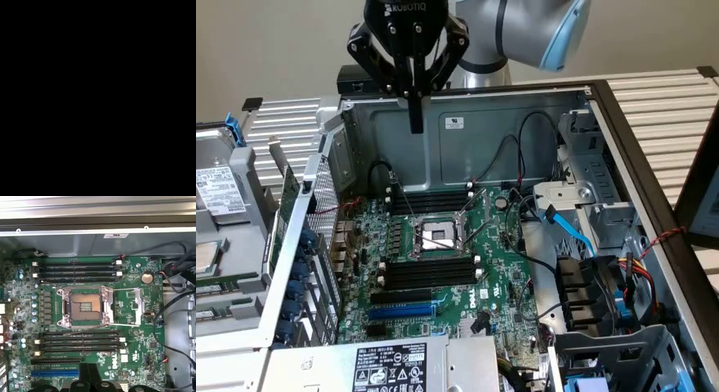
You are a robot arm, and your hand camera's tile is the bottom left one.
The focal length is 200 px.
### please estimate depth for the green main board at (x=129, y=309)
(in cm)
36.8 cm.

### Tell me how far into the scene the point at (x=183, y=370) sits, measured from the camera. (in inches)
15.3 in.

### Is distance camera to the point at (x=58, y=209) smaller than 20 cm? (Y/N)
N.

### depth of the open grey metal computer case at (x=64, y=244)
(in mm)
280 mm.

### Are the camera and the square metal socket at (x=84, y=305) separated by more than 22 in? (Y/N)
N.

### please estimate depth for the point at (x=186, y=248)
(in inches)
12.6 in.

